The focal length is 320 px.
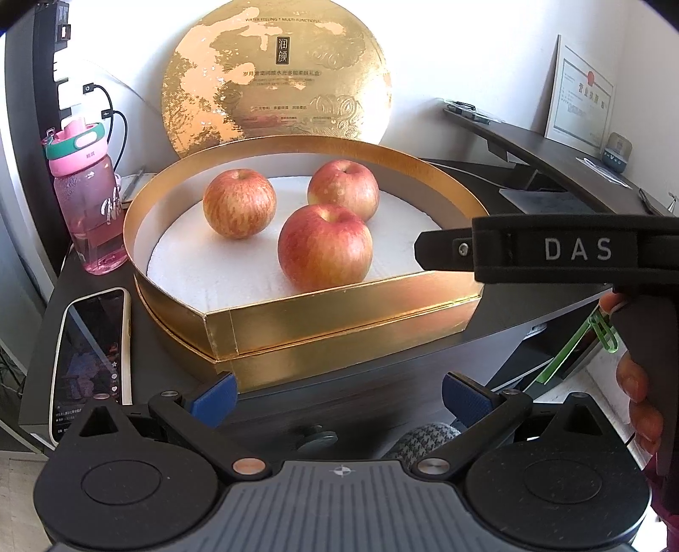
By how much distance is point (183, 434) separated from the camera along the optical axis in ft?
0.229

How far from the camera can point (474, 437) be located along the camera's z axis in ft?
0.227

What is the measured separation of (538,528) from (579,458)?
0.026 meters

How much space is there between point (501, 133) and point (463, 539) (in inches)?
24.22

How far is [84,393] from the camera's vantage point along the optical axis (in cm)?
17.4

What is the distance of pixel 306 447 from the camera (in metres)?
0.290

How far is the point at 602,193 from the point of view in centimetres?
34.0

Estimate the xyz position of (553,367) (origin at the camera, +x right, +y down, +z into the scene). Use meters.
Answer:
(0.668, 0.222, 0.817)

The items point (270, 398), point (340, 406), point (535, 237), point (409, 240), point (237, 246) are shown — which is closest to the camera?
point (535, 237)

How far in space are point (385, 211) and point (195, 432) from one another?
14.61 inches

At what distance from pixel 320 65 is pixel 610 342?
1.001 m

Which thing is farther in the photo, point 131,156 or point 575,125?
point 575,125

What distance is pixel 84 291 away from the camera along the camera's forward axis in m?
0.258

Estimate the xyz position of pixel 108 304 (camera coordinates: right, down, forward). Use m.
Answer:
(-0.225, 0.007, 0.241)

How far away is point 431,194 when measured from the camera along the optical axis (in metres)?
0.385

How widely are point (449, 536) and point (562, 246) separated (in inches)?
2.86

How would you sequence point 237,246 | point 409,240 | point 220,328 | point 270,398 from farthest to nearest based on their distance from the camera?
point 409,240, point 237,246, point 270,398, point 220,328

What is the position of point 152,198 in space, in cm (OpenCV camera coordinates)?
(-20.4, -10.6, 28.0)

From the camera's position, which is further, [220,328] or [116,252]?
[116,252]

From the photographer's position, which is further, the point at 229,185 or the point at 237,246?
the point at 237,246

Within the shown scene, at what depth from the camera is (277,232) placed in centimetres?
33.9

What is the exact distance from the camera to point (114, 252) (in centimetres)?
28.0
